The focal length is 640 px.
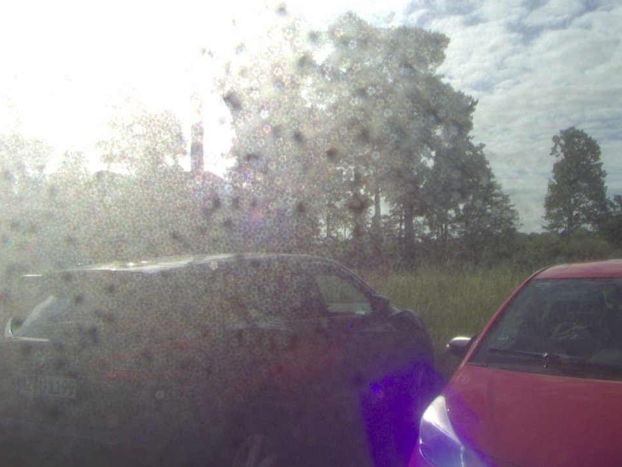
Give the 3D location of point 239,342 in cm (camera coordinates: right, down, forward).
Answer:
(-38, 56, 338)

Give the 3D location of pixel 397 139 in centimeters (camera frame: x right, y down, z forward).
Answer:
(652, -682, 4881)

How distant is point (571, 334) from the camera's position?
4384 millimetres

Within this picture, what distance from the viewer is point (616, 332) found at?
4298mm

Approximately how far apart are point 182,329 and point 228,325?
28 cm

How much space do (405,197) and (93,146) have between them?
3545cm

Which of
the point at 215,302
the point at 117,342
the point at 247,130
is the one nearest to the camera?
the point at 117,342

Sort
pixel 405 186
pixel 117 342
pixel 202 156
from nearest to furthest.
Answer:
1. pixel 117 342
2. pixel 202 156
3. pixel 405 186

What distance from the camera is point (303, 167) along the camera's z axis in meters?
65.3

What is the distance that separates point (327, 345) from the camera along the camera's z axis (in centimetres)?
443

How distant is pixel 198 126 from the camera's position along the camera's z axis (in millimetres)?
20222

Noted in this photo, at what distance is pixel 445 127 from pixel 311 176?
19.3m

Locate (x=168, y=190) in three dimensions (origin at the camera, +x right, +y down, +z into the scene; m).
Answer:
(-14.85, -4.26, 66.52)

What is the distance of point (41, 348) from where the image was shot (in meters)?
3.36

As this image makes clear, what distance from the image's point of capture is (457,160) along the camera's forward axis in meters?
49.0

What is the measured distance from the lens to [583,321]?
14.9 feet

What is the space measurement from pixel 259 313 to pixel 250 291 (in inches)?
6.9

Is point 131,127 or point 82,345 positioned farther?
point 131,127

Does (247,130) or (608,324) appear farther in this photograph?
(247,130)

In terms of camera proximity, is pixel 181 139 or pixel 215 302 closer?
pixel 215 302

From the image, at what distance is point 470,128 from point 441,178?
172 inches

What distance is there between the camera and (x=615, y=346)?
4250 millimetres

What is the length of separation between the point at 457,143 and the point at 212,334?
47612 millimetres
